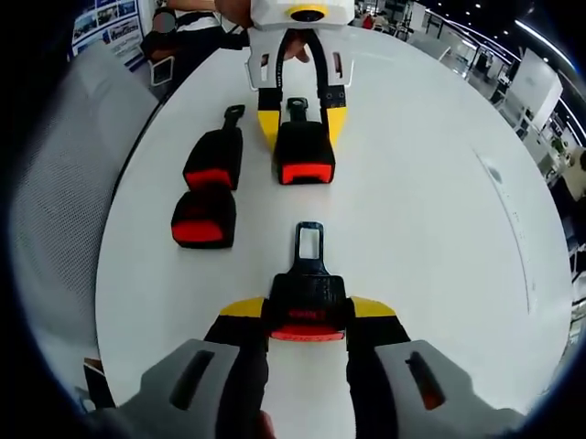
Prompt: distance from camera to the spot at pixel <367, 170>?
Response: 0.195 m

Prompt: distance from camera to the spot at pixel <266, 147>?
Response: 0.204 m

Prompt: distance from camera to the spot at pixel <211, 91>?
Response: 0.282 m

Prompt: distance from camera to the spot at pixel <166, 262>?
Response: 0.143 m

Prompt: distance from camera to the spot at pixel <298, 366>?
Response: 0.112 m

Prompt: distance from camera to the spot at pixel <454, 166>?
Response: 0.214 m

